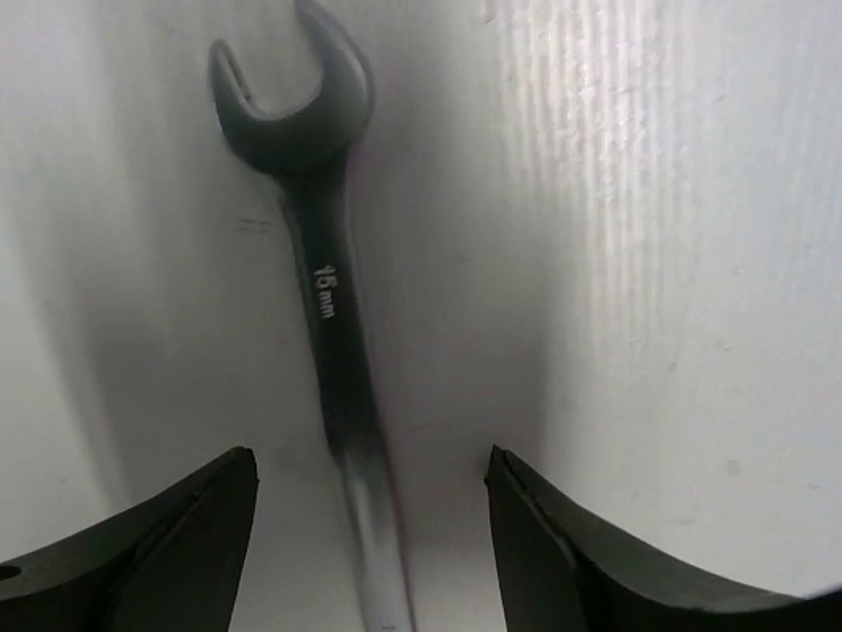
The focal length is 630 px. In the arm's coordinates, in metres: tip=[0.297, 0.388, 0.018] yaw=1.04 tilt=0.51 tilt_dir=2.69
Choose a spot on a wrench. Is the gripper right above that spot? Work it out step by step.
Wrench: pixel (299, 147)
Spot straight below the gripper: (371, 462)
Gap right in the picture ≈ -0.013 m
Gap up in the picture ≈ 0.070 m
Picture right, in the arm's axes = (cos(yaw), sin(yaw)) = (cos(1.04), sin(1.04)) = (0.506, 0.862)
Picture up, in the arm's axes = (-sin(yaw), cos(yaw)) = (-0.862, 0.506)
Move = gap right × picture right + gap up × picture up = -0.013 × (0.506, 0.862) + 0.070 × (-0.862, 0.506) = (-0.067, 0.024) m
Goal = tip + move = (0.297, 0.388) + (-0.067, 0.024) = (0.230, 0.412) m
Distance to move = √((-0.067)² + 0.024²) = 0.071 m
Lined up (within 0.02 m)? 0.071 ≥ 0.02, so no
